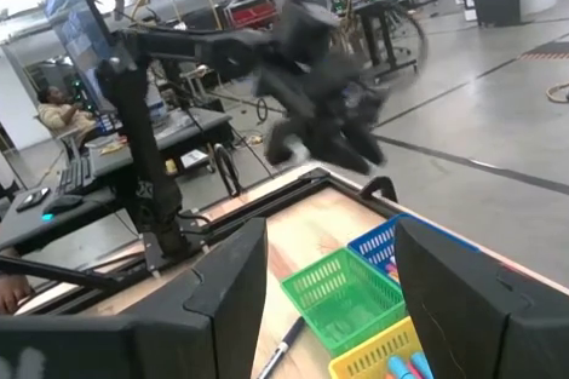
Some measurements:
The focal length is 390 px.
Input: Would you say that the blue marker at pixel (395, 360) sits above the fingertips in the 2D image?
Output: No.
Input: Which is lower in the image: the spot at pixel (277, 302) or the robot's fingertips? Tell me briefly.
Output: The spot at pixel (277, 302) is lower in the image.
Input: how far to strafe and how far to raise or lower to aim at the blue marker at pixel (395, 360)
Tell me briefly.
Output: 9.7 centimeters right and 28.3 centimeters down.
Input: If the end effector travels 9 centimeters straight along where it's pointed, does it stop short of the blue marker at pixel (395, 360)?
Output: yes
